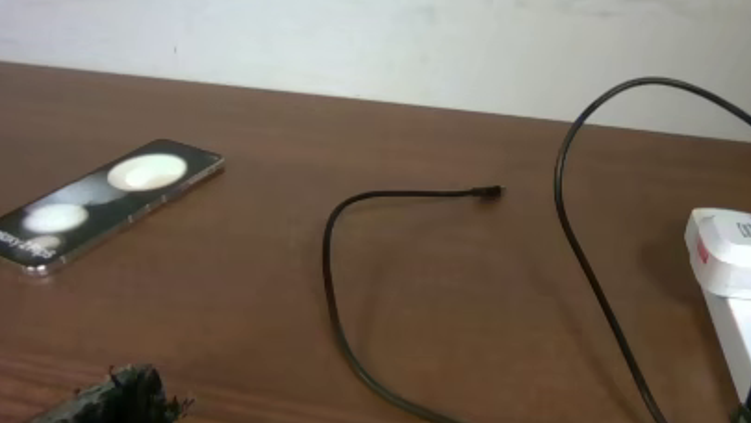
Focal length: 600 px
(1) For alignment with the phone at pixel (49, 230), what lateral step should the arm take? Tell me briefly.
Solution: Should be 10.7 in left.
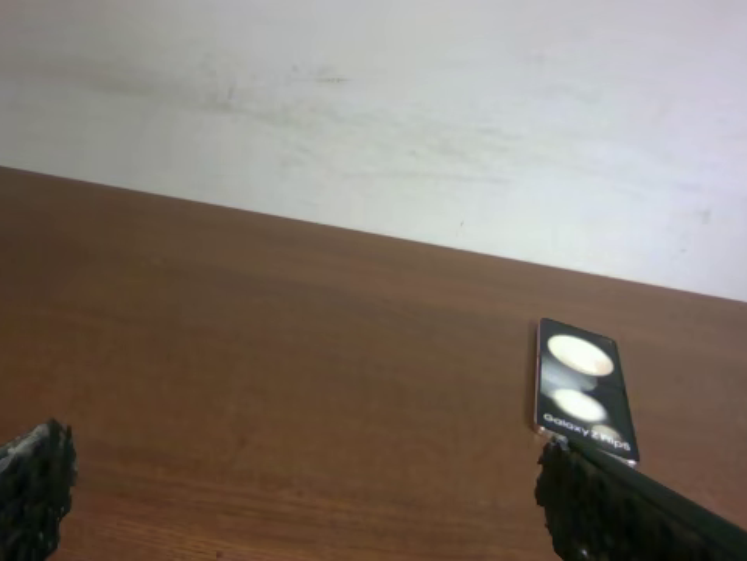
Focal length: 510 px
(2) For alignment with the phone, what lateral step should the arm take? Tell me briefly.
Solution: Should be 8.2 in right.
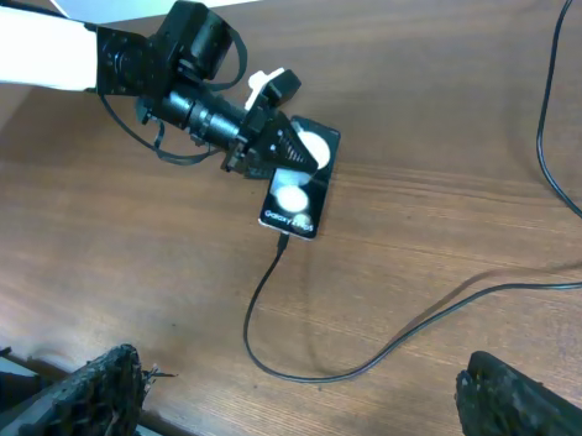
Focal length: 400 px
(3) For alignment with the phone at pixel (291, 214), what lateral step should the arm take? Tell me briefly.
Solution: Should be 0.8 in left.
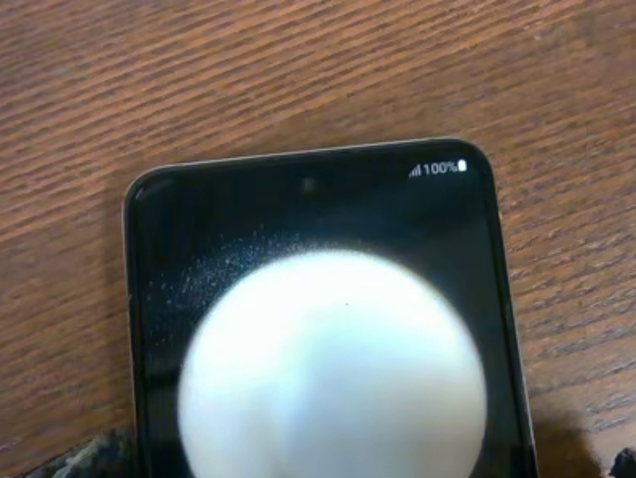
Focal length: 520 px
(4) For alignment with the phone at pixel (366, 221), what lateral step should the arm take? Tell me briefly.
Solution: Should be 0.1 in left.
